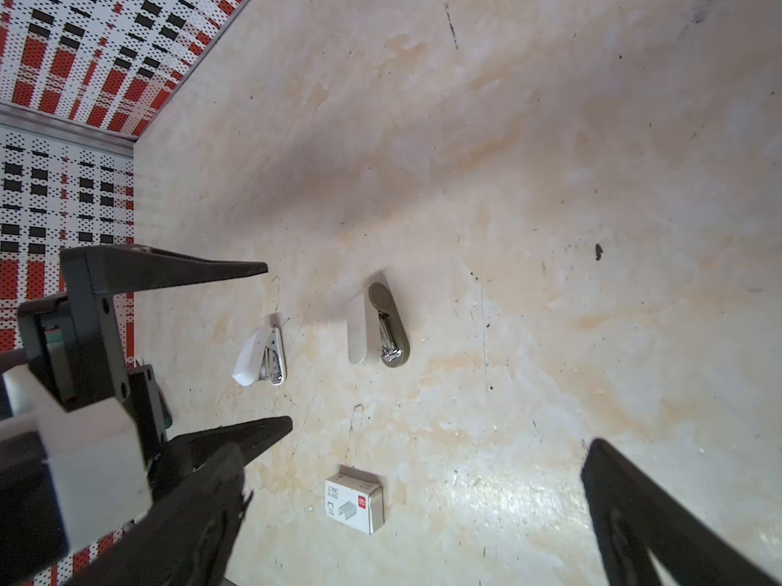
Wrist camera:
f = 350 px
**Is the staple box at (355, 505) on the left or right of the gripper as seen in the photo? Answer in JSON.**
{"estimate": "left"}

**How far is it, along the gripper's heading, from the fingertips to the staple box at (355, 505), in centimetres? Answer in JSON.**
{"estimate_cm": 11.7}

